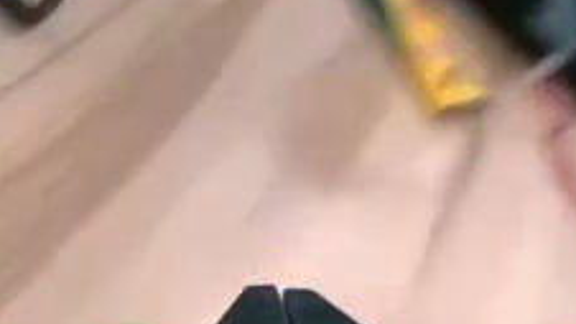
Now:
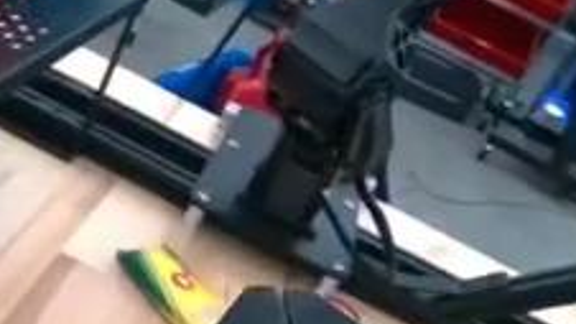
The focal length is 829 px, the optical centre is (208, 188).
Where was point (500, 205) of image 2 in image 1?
out of view
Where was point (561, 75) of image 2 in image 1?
out of view
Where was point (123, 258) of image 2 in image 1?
out of view
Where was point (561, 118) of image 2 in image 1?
out of view
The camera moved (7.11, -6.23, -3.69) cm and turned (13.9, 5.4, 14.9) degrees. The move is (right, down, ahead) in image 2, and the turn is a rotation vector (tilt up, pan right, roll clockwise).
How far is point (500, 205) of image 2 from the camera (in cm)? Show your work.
Same point in image 1: out of view, so can't triangulate
Estimated depth ≈ 331.0 cm
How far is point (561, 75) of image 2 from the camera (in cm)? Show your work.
Same point in image 1: out of view, so can't triangulate
Estimated depth ≈ 383.7 cm
